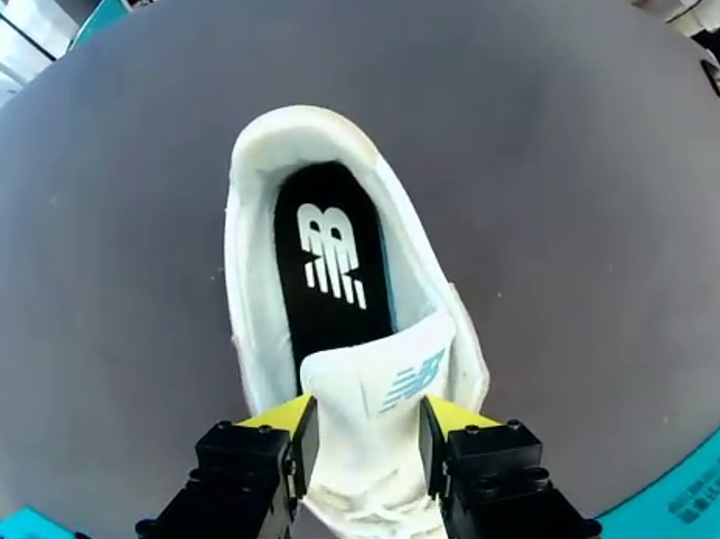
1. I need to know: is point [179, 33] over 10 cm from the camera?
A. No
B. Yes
B. Yes
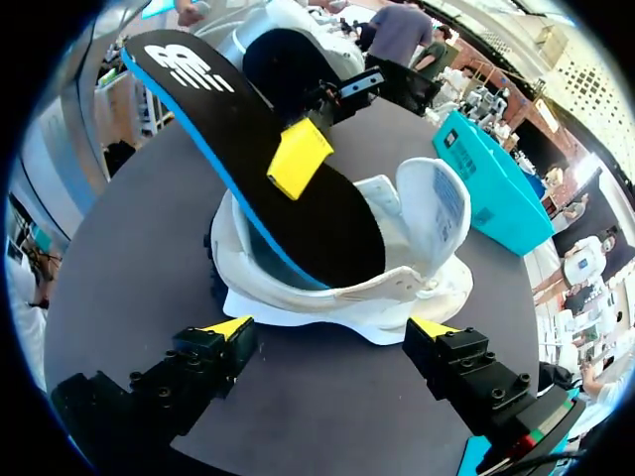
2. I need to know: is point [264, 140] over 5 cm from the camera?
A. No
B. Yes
B. Yes
